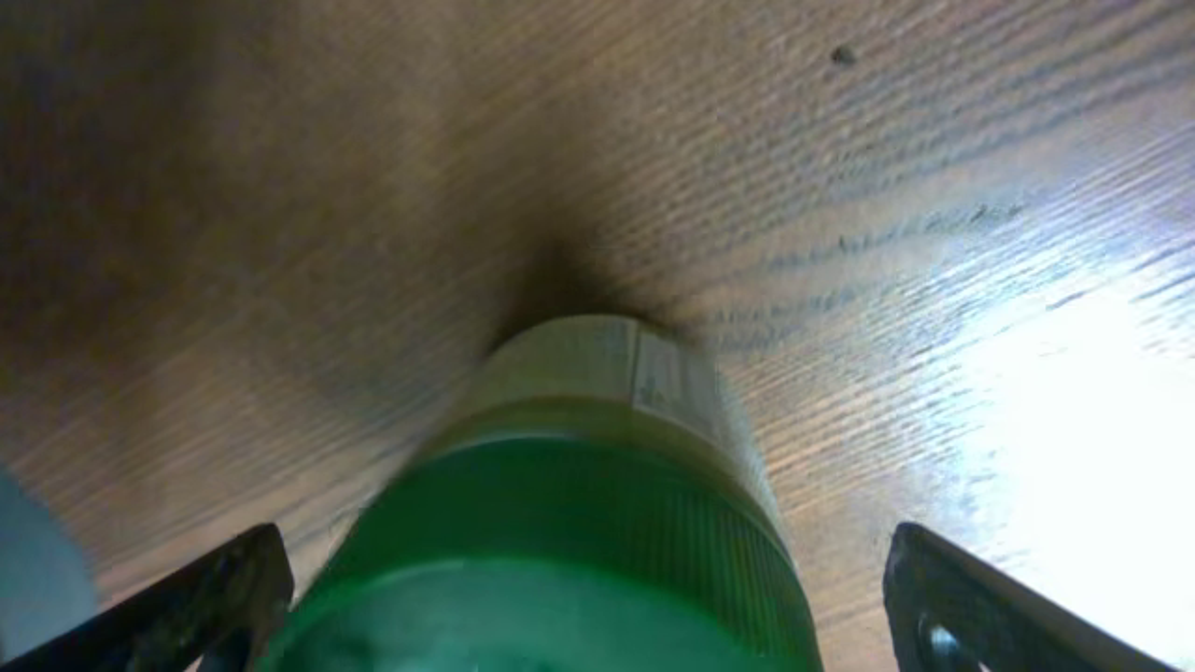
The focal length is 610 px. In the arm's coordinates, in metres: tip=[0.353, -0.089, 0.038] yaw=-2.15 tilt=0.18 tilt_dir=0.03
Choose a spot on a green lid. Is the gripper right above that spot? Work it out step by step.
Green lid: at (559, 542)
Spot straight below the gripper: (614, 426)
Offset right in the image ≈ 0.001 m
Offset up in the image ≈ 0.026 m, after correcting for the viewing angle (in raw pixels, the point is below the landing spot)
Image right, in the arm's axes = (cos(yaw), sin(yaw)) = (cos(-2.15), sin(-2.15)) = (-0.547, -0.837)
Image up, in the arm's axes = (-sin(yaw), cos(yaw)) = (0.837, -0.547)
Move = offset right × image right + offset up × image up = 0.001 × (-0.547, -0.837) + 0.026 × (0.837, -0.547) = (0.021, -0.015) m
New position = tip + move = (0.353, -0.089) + (0.021, -0.015) = (0.374, -0.104) m
Length of the move = √(0.021² + (-0.015)²) = 0.026 m
Lined up (within 0.02 m)? 0.026 ≥ 0.02, so no
